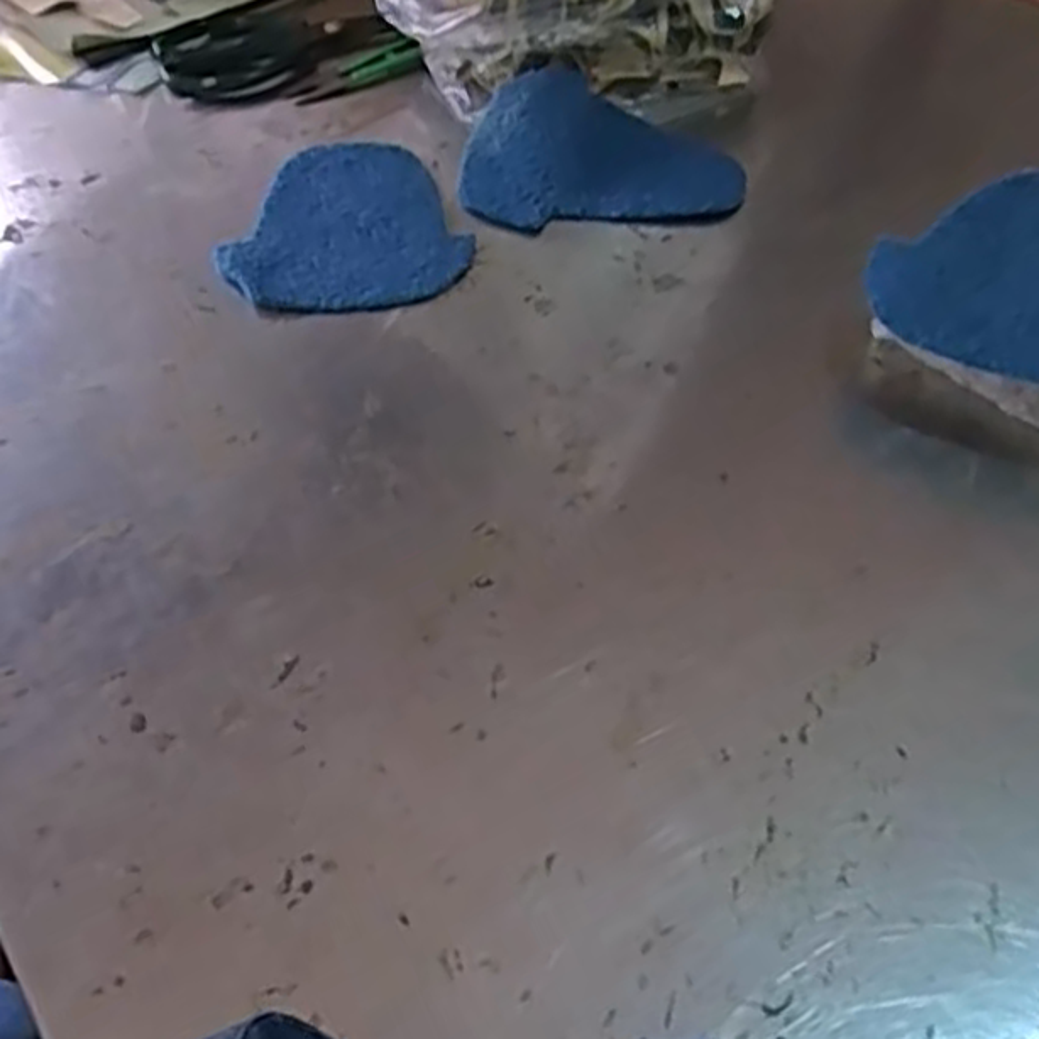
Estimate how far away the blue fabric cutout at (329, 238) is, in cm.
56.3
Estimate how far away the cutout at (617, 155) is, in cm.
59.0
